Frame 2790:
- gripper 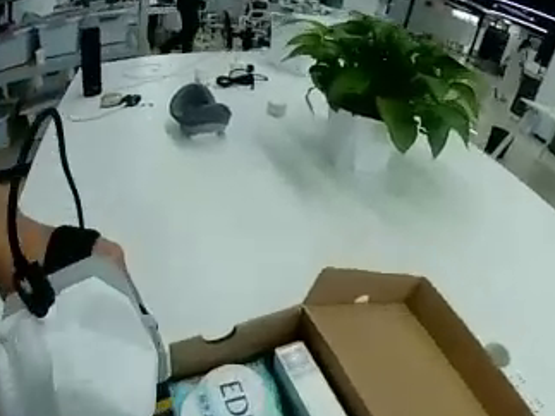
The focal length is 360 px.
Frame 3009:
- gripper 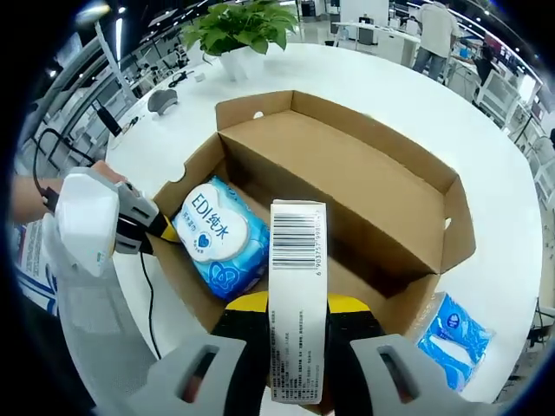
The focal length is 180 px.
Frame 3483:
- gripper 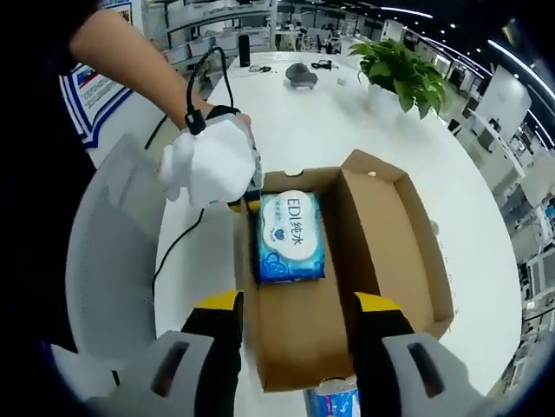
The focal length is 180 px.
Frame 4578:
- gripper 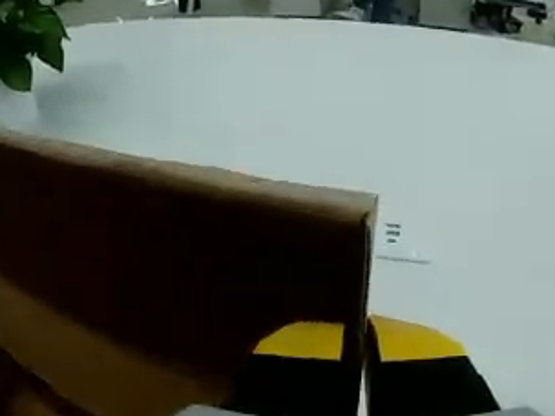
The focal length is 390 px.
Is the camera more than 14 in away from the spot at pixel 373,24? Yes.
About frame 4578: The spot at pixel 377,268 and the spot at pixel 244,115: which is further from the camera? The spot at pixel 244,115.
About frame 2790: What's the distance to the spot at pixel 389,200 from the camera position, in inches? Around 25 in.
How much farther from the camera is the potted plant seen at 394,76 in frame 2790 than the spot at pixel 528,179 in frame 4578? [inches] 7 in.
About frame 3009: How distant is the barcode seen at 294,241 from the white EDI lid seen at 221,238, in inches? Around 4 in.
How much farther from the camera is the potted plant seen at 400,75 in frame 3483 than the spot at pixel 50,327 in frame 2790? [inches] 9 in.
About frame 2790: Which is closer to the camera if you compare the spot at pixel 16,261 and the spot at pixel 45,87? The spot at pixel 16,261.
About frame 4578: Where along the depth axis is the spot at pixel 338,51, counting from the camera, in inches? Around 26 in.
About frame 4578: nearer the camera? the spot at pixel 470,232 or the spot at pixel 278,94 The spot at pixel 470,232.
